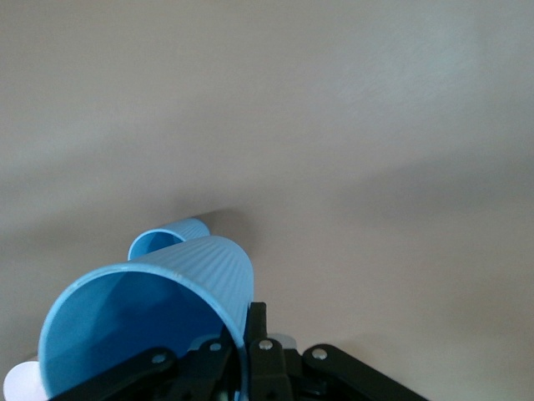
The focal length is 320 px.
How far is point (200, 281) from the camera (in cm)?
12.4
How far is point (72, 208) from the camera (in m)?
0.47
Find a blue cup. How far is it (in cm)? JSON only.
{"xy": [171, 296], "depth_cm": 20.8}
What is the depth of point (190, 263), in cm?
13.8
